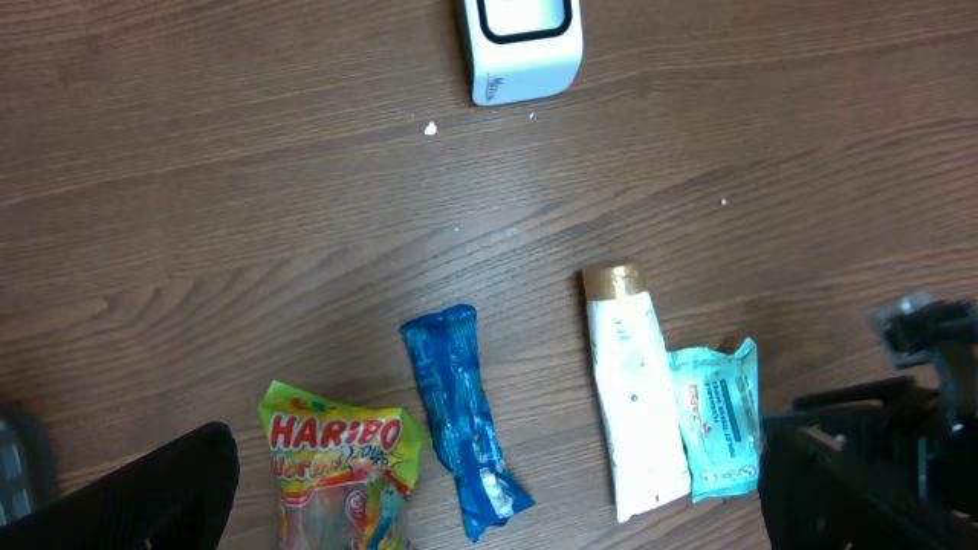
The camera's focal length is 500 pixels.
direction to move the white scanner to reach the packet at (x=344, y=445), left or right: left
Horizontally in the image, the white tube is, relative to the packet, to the right.
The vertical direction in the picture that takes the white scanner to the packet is down.
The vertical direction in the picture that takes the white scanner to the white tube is down.
